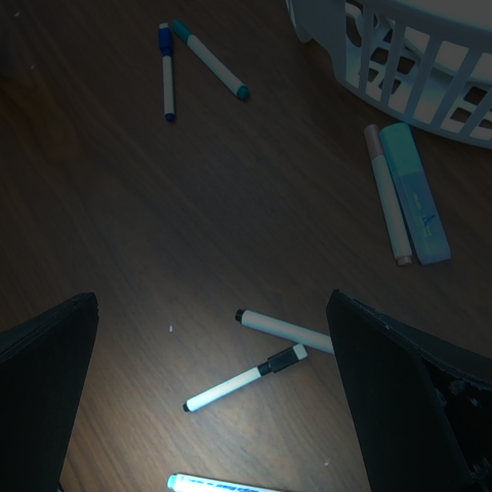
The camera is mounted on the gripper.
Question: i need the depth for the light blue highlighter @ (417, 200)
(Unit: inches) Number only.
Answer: 12.4

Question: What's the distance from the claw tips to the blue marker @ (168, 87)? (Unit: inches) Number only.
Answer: 12.5

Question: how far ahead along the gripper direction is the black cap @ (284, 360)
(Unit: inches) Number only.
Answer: 2.2

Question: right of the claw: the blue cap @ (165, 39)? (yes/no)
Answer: No

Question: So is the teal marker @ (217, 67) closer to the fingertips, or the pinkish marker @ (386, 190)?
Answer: pinkish marker

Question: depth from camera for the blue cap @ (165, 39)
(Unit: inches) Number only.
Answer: 16.2

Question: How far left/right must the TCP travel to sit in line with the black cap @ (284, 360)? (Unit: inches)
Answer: right 2.2

